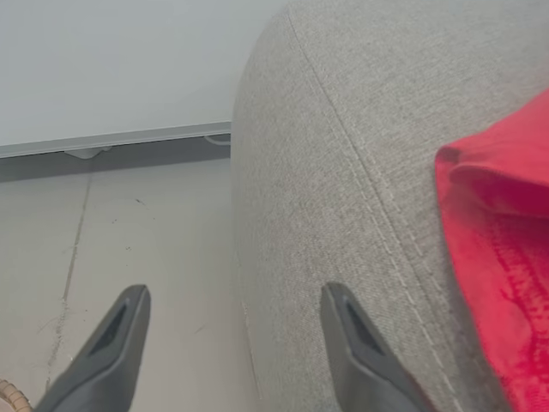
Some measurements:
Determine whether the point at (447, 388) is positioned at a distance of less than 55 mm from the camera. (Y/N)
N
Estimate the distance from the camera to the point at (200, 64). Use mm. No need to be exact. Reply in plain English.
Somewhere near 612 mm.
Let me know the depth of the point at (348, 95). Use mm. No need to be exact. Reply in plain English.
It's about 206 mm away.
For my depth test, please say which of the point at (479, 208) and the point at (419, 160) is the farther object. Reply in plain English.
The farther one is the point at (419, 160).
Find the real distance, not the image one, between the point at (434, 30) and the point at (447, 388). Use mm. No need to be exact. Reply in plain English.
Somewhere around 172 mm.
